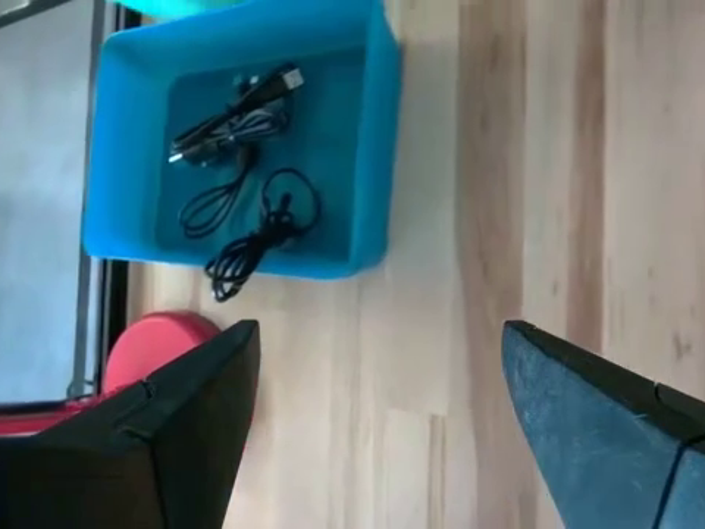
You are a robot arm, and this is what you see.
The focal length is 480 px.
Prompt: What left-right shift would put the TCP in line with the blue plastic bin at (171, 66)? I need it in centimetres. A rough figure will do. Return JSON. Use signs: + is right.
Response: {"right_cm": -17}

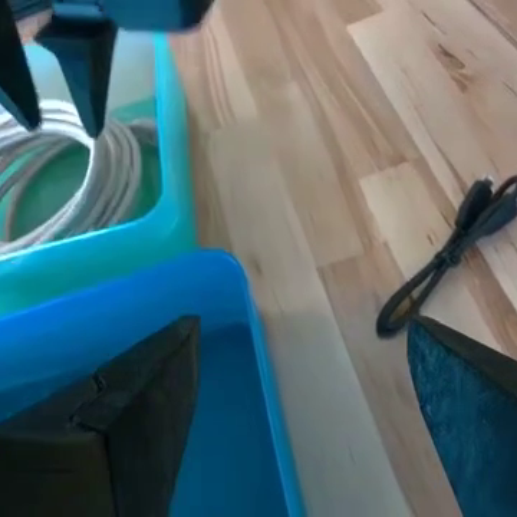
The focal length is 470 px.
Prompt: What left-right shift would put the TCP in line with the blue plastic bin at (6, 359)? I need it in centimetres. A rough figure will do. Return JSON. Positive means right.
Response: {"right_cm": -16}

